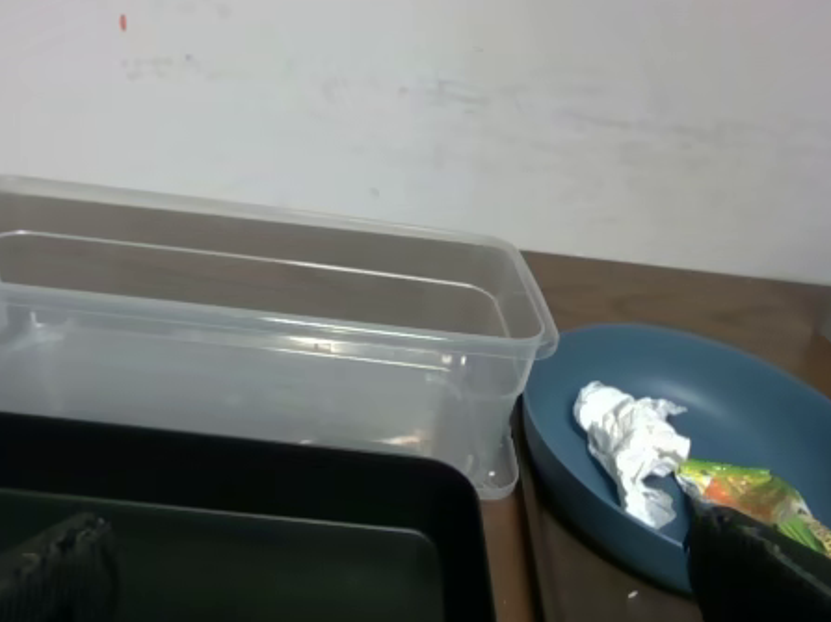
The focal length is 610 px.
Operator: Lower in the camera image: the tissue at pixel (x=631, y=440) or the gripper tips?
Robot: The gripper tips are lower in the camera image.
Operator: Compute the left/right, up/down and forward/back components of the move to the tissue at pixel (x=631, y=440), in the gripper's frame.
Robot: Using the gripper's own axes, the move from the fingertips to the tissue at pixel (x=631, y=440) is 129 millimeters to the right, 130 millimeters down and 203 millimeters forward.
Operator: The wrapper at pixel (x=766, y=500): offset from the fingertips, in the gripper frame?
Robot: Move 193 millimeters to the right, 146 millimeters down and 172 millimeters forward.
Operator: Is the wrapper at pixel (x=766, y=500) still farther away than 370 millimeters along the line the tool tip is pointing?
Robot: no
